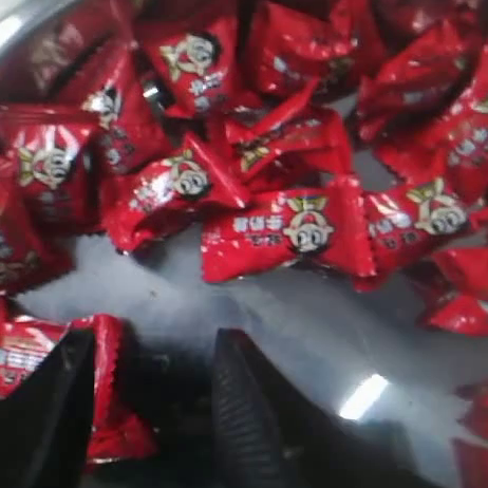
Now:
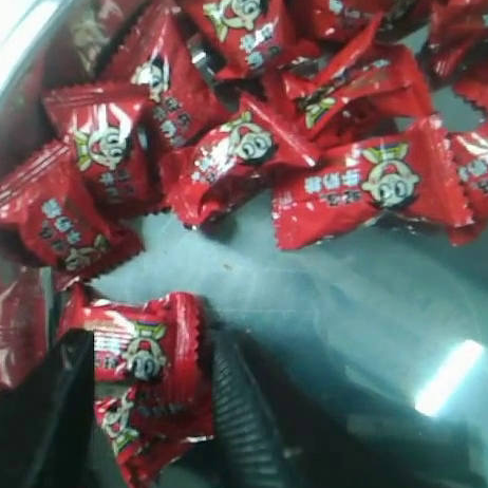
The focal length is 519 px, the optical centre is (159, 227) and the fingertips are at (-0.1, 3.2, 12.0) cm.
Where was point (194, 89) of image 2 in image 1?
[143, 122]
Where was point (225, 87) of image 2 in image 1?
[172, 123]
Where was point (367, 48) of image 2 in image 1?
[301, 107]
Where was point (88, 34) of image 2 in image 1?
[45, 53]
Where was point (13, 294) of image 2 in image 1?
out of view
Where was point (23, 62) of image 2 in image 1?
out of view
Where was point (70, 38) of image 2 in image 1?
[27, 55]
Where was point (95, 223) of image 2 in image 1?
[28, 239]
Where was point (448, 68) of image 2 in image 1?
[371, 134]
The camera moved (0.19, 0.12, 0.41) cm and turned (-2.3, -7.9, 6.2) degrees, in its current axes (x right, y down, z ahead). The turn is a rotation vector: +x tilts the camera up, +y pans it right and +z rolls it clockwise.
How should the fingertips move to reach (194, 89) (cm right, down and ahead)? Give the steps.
Match in image 1: (143, 122)
Lens distortion: small
Without the rotation = (143, 122) rotated by (2.3, 7.9, -6.2) degrees = (202, 98)
Parallax in y = 98 - 89 = 9 px, too small to triangulate
Depth by eye ≈ 13.7 cm
Right of the camera = (x - centre x) · depth / focal length = (194 - 159) · 13.7 / 519 = 0.9 cm
Down from the camera = (y - centre y) · depth / focal length = (89 - 227) · 13.7 / 519 = -3.6 cm
From the fingertips = (right, down, depth) - fingertips = (0.9, -3.6, 13.7) - (-0.1, 3.2, 12.0) = (1.0, -6.8, 1.7) cm
Would closing now pinch that exact spot? no
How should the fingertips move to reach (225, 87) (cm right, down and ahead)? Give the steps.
Match in image 1: (172, 123)
Lens distortion: small
Without the rotation = (172, 123) rotated by (2.3, 7.9, -6.2) degrees = (232, 95)
Parallax in y = 95 - 87 = 8 px, too small to triangulate
Depth by eye ≈ 14.0 cm
Right of the camera = (x - centre x) · depth / focal length = (225 - 159) · 14.0 / 519 = 1.8 cm
Down from the camera = (y - centre y) · depth / focal length = (87 - 227) · 14.0 / 519 = -3.8 cm
From the fingertips = (right, down, depth) - fingertips = (1.8, -3.8, 14.0) - (-0.1, 3.2, 12.0) = (1.9, -7.0, 2.0) cm
Would closing now pinch that exact spot? no
